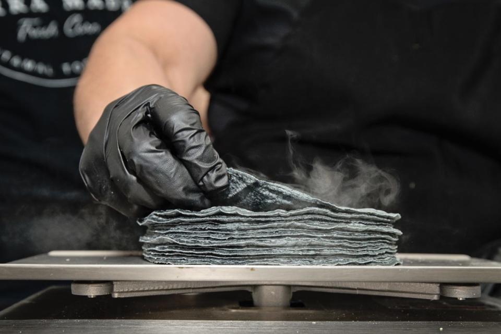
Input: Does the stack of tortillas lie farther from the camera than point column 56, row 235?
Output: no
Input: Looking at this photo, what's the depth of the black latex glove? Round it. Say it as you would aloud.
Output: forty-seven centimetres
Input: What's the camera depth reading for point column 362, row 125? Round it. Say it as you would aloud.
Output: sixty-six centimetres
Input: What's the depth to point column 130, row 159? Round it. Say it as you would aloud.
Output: forty-eight centimetres
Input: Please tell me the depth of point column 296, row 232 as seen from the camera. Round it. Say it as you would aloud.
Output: forty-six centimetres
